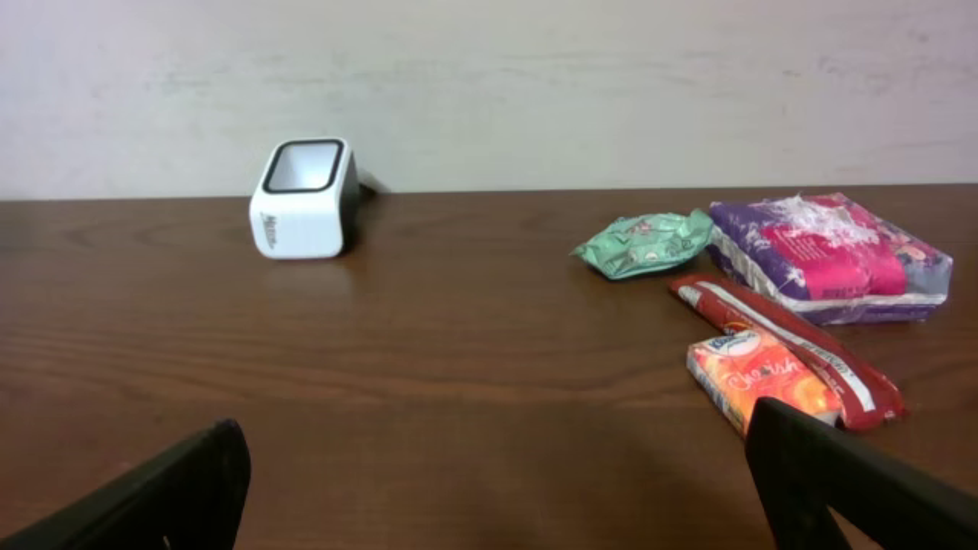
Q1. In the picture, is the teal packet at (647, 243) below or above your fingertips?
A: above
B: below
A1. A

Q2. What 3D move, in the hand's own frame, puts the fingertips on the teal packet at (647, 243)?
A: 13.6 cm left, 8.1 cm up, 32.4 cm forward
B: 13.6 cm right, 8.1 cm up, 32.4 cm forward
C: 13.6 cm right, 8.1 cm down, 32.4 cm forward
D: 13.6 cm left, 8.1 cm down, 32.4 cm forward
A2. C

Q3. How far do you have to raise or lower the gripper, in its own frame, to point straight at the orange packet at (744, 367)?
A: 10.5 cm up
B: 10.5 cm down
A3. B

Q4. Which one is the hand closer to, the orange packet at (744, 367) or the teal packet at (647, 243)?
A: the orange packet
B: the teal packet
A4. A

